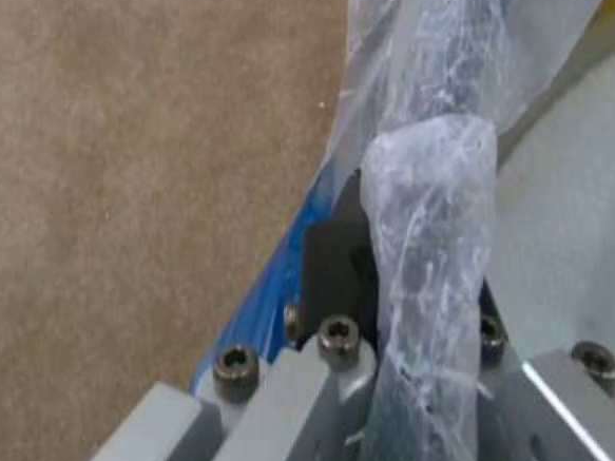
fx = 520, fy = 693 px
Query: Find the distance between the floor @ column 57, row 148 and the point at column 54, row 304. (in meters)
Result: 0.139 m
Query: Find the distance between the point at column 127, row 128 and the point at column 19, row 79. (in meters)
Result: 0.132 m
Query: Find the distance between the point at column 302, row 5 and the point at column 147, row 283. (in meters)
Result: 0.349 m
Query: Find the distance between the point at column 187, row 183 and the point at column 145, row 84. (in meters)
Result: 0.120 m
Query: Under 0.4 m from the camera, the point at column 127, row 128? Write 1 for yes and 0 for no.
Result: 0
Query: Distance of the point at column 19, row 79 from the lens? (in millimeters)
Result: 566 mm
